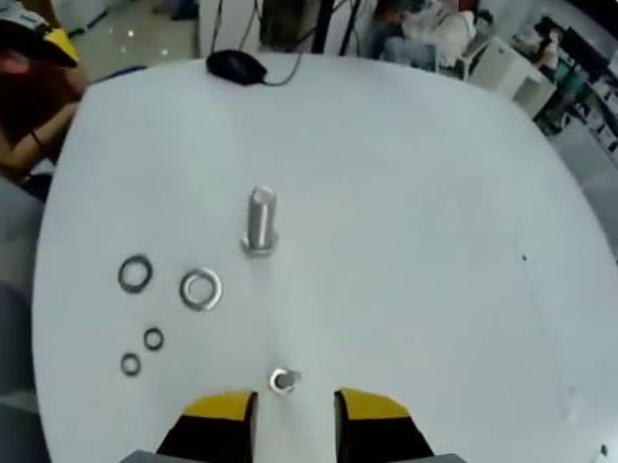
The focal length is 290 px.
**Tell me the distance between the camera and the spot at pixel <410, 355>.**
The photo places the spot at pixel <410, 355> at a depth of 22.6 centimeters.

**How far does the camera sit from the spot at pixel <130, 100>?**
Seen from the camera, the spot at pixel <130, 100> lies at a depth of 34.2 centimeters.

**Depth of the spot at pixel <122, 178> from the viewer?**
The distance between the camera and the spot at pixel <122, 178> comes out to 26.5 centimeters.

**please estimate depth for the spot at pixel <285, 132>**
Relative to the camera, the spot at pixel <285, 132> sits at a depth of 34.1 centimeters.

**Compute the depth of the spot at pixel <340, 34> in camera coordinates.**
The distance between the camera and the spot at pixel <340, 34> comes out to 163.5 centimeters.

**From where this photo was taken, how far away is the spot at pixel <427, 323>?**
In camera coordinates, the spot at pixel <427, 323> has a depth of 24.5 centimeters.

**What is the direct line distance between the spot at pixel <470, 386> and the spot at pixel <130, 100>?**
The straight-line distance between the spot at pixel <470, 386> and the spot at pixel <130, 100> is 56.7 centimeters.

